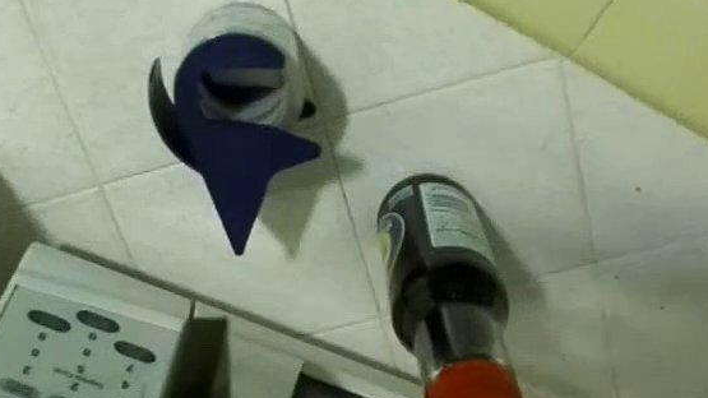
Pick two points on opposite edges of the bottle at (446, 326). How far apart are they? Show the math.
Real size ≈ 4.3 cm
Edge pixels: (396, 335), (505, 316)
Size in the image = sqrt((505 - 396)^2 + (335 - 316)^2) = 111 px
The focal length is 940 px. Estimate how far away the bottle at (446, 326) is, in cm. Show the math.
Distance = focal length * real size / size in the image = 940 * 4.3 / 111 = 36.4 cm
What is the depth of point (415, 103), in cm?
43.6
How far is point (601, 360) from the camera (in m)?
0.50
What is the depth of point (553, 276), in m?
0.48
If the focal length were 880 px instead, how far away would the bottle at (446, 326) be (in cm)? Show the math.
Distance = focal length * real size / size in the image = 880 * 4.3 / 111 = 34.1 cm
